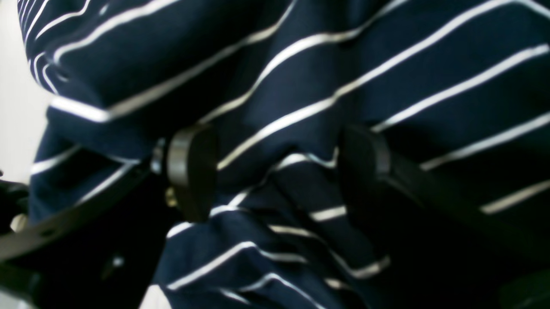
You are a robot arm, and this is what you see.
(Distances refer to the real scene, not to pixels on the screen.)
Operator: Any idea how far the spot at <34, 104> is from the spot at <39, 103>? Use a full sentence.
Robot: From the spot at <34, 104> to the spot at <39, 103> it is 1.3 centimetres.
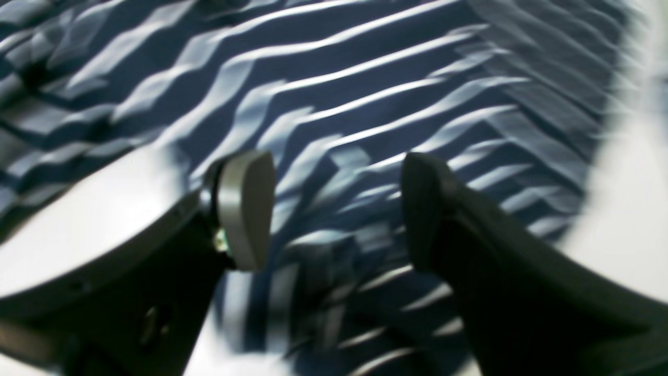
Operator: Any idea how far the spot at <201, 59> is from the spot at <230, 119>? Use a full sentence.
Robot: From the spot at <201, 59> to the spot at <230, 119> it is 4.9 centimetres.
